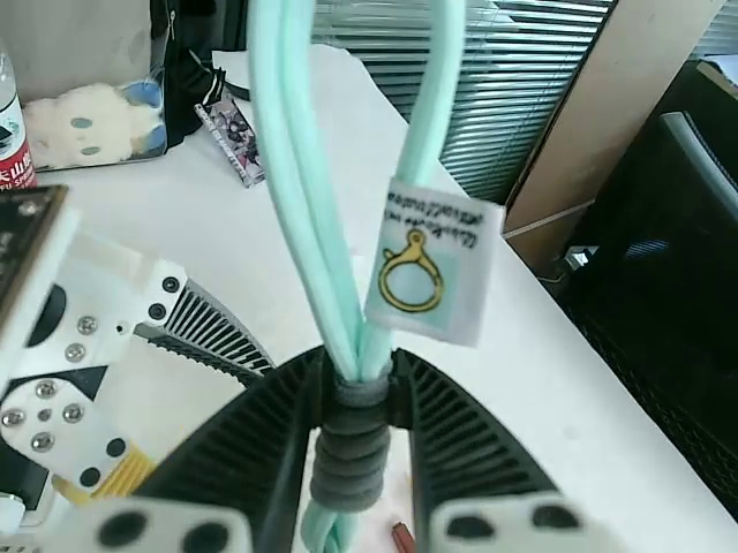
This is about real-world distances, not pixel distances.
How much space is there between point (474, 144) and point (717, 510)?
0.969m

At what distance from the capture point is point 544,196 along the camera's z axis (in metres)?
1.438

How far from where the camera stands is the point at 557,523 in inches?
3.03

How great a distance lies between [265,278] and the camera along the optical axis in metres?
0.509

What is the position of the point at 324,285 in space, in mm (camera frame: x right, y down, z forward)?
(-13, 2, 115)

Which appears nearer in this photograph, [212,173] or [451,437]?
[451,437]

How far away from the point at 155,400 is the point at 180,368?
3.2cm

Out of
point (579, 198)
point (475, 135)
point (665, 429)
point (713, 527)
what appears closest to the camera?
point (713, 527)

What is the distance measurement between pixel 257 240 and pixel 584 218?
148.0 centimetres

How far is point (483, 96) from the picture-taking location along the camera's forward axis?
3.871 feet

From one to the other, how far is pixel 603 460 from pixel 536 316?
16.8 centimetres

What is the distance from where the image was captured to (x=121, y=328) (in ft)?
0.600

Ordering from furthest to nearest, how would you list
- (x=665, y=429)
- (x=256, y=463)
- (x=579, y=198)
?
(x=579, y=198)
(x=665, y=429)
(x=256, y=463)

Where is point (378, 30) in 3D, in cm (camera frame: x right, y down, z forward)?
(-0.4, -42.6, 90.1)

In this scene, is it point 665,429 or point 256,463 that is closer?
point 256,463

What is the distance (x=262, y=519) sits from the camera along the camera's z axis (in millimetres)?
80

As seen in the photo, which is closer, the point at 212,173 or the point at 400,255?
the point at 400,255

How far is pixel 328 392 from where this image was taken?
0.125 m

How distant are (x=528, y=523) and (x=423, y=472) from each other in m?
0.021

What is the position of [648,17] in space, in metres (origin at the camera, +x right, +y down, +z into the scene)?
(0.574, -0.556, 1.116)

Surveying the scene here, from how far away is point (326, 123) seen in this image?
696 mm

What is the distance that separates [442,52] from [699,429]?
740 millimetres

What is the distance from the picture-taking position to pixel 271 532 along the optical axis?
82 mm
